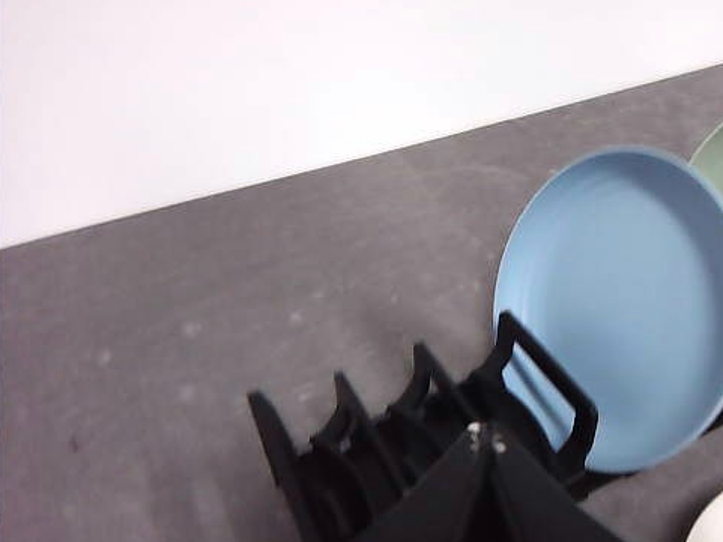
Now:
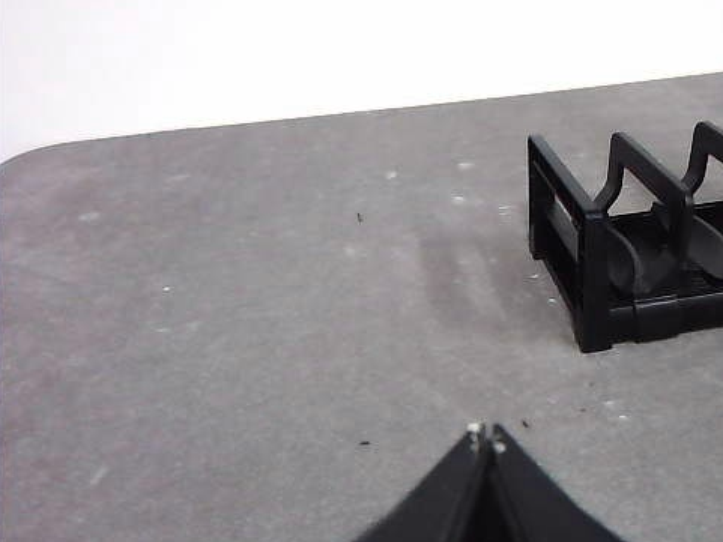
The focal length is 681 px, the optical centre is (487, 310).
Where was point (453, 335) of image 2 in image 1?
out of view
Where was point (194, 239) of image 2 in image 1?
out of view
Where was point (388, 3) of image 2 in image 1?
[64, 118]
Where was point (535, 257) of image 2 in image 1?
[277, 483]
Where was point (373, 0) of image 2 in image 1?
[44, 117]
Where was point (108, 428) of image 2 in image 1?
out of view
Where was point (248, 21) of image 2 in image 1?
out of view
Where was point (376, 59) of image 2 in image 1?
[63, 176]
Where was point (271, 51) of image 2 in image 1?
out of view
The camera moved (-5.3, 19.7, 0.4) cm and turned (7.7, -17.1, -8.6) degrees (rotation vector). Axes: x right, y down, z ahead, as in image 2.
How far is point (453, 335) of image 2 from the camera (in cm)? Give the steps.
Same point in image 1: out of view, so can't triangulate
Estimated depth ~ 37.4 cm
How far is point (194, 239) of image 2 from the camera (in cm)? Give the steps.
Same point in image 1: out of view, so can't triangulate
Estimated depth ~ 49.5 cm
